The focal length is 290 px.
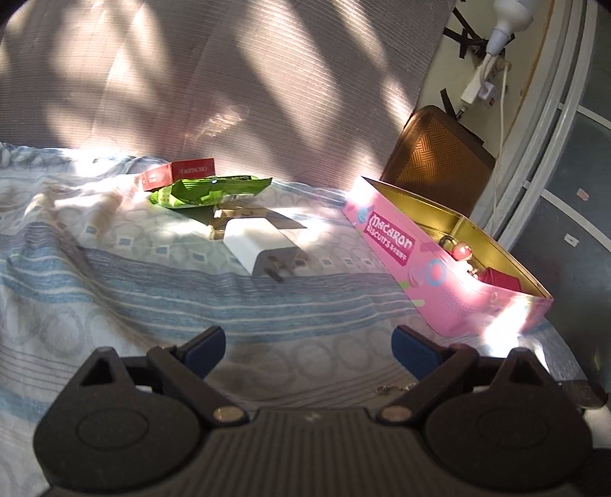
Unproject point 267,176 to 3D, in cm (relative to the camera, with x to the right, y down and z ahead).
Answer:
(-7.2, -13.7, 43.7)

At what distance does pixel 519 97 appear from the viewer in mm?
534

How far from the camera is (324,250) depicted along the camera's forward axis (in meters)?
0.336

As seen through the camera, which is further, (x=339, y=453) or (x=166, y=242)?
(x=166, y=242)

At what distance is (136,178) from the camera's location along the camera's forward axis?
0.299 m

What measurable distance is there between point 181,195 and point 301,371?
6.46 inches

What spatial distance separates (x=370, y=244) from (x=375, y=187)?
0.152 meters

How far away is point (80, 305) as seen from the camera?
0.126 metres

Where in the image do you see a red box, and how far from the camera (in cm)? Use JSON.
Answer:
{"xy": [180, 171], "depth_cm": 25.4}

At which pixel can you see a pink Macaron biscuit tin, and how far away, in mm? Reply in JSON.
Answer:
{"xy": [438, 263], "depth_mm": 283}

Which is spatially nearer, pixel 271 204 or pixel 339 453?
pixel 339 453

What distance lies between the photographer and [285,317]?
0.213 meters

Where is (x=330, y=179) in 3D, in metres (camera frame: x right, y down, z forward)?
(0.032, -0.146, 0.486)

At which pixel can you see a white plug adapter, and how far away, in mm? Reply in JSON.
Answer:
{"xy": [264, 240], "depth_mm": 245}

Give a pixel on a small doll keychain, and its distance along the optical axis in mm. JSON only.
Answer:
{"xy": [460, 252], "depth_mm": 369}

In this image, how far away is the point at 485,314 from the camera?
0.274 metres

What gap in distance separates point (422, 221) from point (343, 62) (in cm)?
36.7

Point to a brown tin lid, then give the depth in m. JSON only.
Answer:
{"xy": [435, 153], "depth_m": 0.510}

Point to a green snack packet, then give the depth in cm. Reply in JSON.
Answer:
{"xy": [206, 192], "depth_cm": 22.5}

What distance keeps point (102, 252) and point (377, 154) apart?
18.03 inches

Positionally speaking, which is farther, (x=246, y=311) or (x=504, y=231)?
(x=504, y=231)

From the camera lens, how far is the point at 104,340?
12.3 centimetres

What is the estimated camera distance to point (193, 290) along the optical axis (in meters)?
0.196
